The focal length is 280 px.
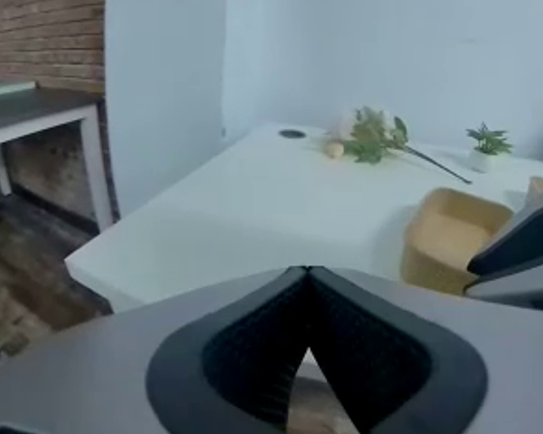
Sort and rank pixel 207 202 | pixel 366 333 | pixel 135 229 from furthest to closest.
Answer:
pixel 207 202 > pixel 135 229 > pixel 366 333

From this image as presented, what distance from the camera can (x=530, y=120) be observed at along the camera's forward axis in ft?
1.87

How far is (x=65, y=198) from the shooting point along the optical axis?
54.94 inches

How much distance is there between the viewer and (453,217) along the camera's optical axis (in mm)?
342

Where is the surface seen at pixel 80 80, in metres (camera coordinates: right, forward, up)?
(-0.829, 0.976, 0.515)

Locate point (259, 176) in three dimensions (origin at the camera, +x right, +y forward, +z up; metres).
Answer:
(-0.020, 0.453, 0.064)

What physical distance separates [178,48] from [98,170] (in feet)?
2.51

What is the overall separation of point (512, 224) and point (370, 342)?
193 mm

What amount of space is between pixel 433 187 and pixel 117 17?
2.882 ft

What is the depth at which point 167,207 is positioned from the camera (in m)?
0.36

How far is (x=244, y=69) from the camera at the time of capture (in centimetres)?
65.6

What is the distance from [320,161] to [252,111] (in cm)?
35.8

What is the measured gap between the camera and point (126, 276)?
262 millimetres

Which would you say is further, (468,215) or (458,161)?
(458,161)

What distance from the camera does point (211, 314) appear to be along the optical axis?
0.08 meters

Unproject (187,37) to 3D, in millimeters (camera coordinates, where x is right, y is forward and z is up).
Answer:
(-213, 561, 410)

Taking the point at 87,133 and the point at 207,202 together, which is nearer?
the point at 207,202

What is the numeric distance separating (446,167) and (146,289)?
0.56 meters

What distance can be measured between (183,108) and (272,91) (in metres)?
0.26

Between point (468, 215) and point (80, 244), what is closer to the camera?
point (468, 215)

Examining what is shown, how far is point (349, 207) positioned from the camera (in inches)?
15.14

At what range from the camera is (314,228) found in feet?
1.13

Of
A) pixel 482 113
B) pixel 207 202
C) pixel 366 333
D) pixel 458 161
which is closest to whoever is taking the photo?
pixel 366 333
